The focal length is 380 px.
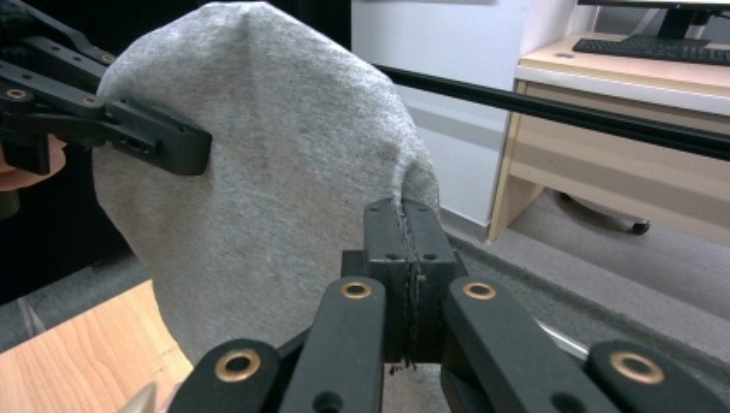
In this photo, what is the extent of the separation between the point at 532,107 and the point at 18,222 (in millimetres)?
1528

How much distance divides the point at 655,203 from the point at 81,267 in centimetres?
193.6

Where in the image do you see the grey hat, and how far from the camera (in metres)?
[266,162], 0.160 metres

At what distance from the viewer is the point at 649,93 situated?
96.1 cm

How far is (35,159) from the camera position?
0.16 m

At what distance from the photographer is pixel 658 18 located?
1402mm

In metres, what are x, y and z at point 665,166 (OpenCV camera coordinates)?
(0.842, -0.113, 1.038)

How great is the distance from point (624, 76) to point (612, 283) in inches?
28.63

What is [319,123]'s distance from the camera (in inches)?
5.04

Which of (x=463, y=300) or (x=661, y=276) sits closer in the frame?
(x=463, y=300)

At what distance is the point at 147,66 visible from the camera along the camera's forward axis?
158mm

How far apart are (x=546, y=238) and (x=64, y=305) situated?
6.051ft

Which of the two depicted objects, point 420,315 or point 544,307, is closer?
point 420,315

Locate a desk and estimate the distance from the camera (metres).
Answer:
[625, 174], 1.115 metres

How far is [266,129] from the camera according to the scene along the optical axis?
5.97 inches

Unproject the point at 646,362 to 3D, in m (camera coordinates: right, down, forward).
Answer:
(0.040, 0.022, 0.053)

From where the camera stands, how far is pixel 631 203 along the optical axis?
3.740ft

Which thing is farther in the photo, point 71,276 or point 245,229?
point 71,276

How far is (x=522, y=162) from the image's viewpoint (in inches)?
52.39
